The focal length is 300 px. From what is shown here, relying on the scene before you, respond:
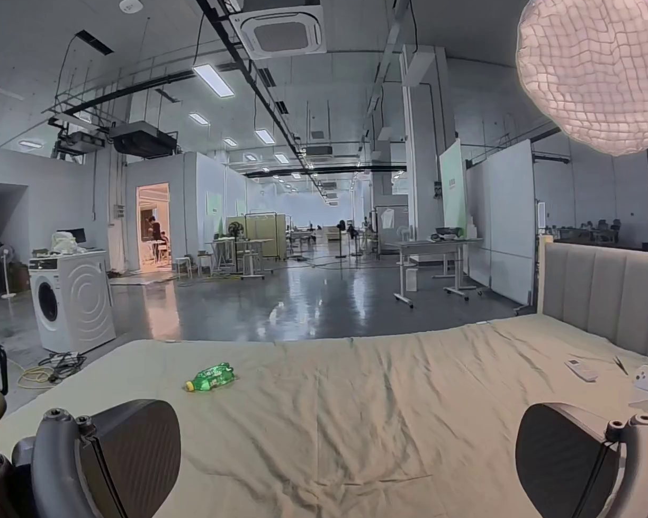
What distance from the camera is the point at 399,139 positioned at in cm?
727.7

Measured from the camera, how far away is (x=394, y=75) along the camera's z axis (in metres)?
6.389

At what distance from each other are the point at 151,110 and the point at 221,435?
26.726 ft

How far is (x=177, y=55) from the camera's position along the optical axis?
197.24 inches

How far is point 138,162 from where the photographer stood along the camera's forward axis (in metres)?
6.662

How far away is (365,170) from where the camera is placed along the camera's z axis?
25.435ft

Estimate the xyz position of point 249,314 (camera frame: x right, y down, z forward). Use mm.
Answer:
(-893, 656, 3480)

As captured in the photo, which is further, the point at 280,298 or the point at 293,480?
the point at 280,298

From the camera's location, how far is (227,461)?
516mm

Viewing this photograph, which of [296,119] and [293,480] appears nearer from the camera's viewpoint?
[293,480]

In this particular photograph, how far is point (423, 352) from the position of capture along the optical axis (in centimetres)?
100.3

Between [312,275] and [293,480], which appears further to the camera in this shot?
[312,275]

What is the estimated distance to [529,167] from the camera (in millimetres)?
2455

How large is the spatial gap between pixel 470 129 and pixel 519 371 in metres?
8.216

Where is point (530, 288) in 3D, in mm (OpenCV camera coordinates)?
(2096, 310, 2584)

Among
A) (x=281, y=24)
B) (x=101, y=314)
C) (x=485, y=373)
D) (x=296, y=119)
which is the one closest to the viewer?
(x=485, y=373)

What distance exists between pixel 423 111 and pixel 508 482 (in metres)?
6.910

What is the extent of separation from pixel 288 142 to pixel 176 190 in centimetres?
319.7

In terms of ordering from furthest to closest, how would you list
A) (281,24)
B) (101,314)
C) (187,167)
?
(187,167)
(281,24)
(101,314)

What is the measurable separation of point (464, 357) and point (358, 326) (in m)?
1.981

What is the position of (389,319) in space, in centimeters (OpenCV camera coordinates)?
(65.6, 61.4, 296.4)

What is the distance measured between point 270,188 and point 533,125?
7910 mm

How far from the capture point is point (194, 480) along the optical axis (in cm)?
44.7
